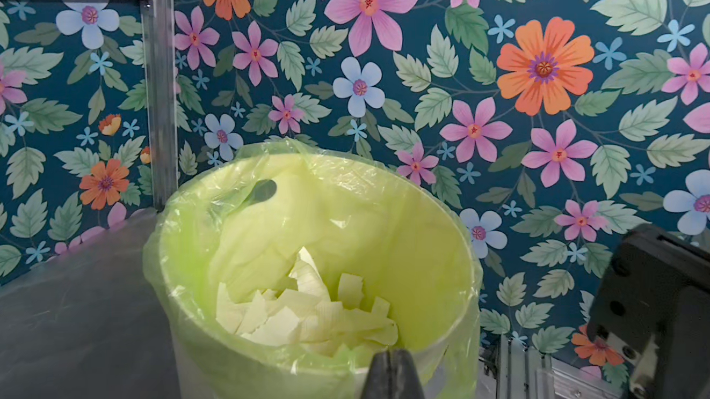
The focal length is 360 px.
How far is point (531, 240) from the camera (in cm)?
57.1
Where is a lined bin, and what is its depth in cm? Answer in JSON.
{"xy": [424, 232], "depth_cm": 39.3}
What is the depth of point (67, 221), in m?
0.590
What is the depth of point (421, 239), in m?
0.396
